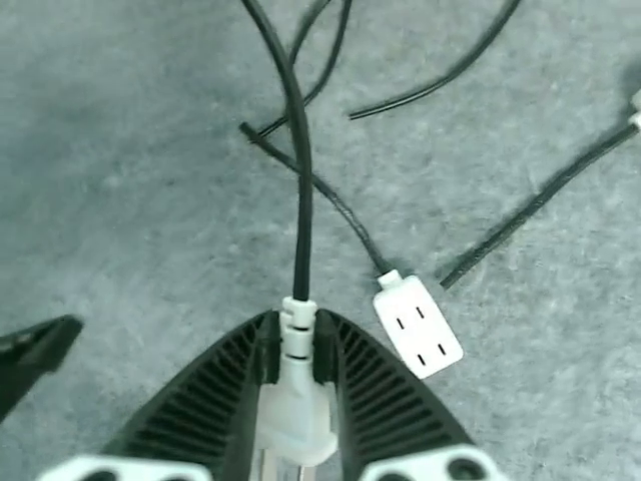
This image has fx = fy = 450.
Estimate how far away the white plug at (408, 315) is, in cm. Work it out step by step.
Physical size ≈ 5.6 cm
Endpoints: (385, 274), (440, 369)
Size in the image = √((440 − 385)² + (369 − 274)²) = 110 px
Distance from the camera = focal length × physical size ÷ size in the image = 450 × 5.6 ÷ 110 = 22.9 cm
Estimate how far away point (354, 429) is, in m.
0.09
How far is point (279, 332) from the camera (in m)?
0.12
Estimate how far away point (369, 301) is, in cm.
25.6
